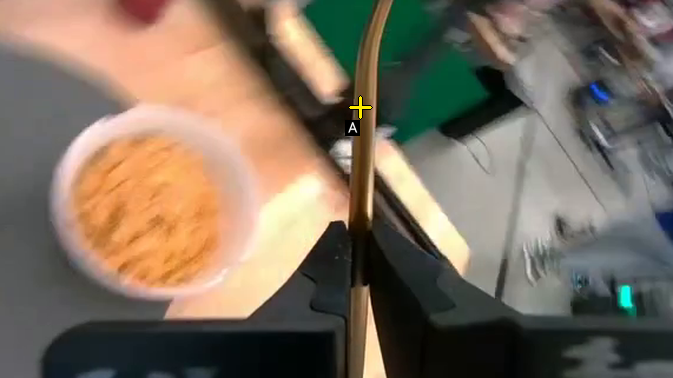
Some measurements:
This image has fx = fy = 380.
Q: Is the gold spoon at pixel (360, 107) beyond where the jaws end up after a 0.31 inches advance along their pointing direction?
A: Yep.
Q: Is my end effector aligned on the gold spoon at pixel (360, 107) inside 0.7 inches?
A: Nope.
